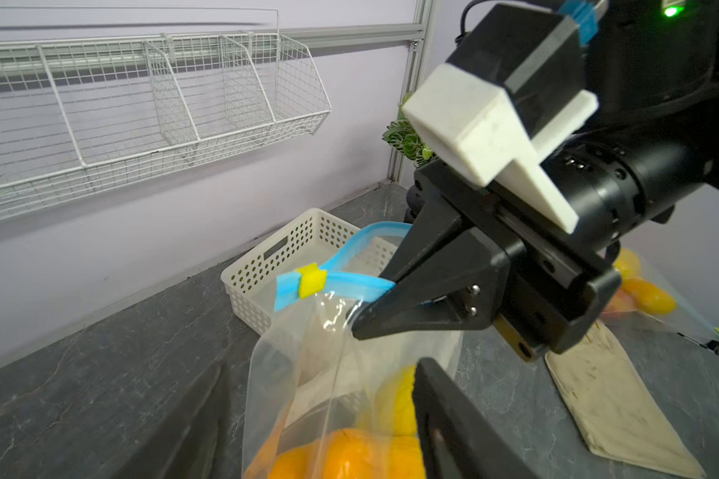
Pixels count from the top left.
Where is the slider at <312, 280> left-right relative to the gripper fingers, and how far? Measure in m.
The side offset from the fingertips to the slider at <312, 280> works out to 0.002 m left.

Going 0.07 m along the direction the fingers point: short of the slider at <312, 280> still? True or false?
false

